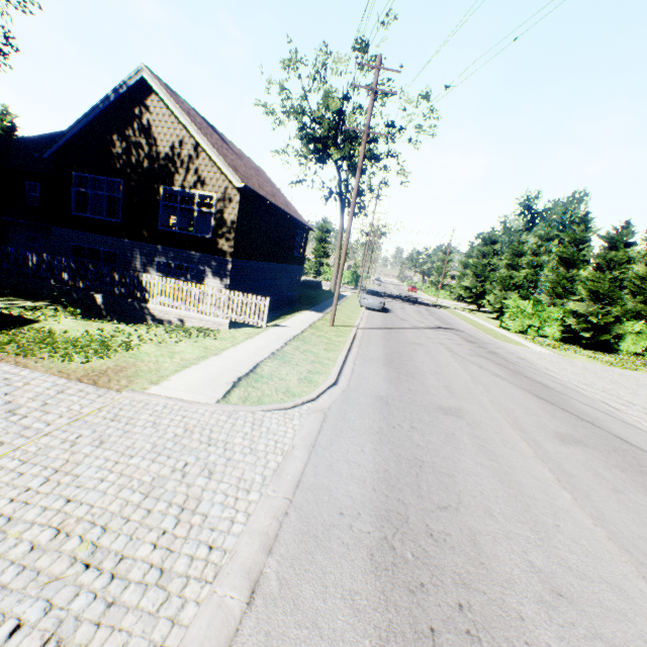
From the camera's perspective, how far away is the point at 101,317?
14422 mm

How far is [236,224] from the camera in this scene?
15430 mm

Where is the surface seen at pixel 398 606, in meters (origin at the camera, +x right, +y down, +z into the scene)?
(0.71, 2.66, 3.04)

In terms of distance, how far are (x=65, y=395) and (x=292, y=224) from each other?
818 inches

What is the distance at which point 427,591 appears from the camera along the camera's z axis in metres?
3.23

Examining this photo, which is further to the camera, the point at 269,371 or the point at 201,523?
the point at 269,371

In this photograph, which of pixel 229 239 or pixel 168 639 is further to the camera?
pixel 229 239

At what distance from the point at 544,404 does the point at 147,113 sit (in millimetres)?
20311

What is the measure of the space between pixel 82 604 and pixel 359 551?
8.30ft

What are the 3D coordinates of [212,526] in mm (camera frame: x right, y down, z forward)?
(-1211, 2217, 3539)

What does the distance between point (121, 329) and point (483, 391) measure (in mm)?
11490

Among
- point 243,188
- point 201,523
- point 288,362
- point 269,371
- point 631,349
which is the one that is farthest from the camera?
point 631,349

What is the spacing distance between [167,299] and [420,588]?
1366 centimetres

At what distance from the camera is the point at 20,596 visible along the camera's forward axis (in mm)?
2545

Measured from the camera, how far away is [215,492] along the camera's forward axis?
13.2ft

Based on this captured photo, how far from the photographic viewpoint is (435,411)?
786 centimetres

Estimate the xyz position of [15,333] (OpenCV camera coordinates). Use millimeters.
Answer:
(-7627, 238, 8016)

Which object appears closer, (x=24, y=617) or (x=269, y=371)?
(x=24, y=617)

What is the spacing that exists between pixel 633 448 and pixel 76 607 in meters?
10.8

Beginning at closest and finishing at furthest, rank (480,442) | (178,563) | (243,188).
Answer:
(178,563), (480,442), (243,188)

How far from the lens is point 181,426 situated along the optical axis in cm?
528

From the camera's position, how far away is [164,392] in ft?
20.5

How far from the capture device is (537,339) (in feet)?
88.0
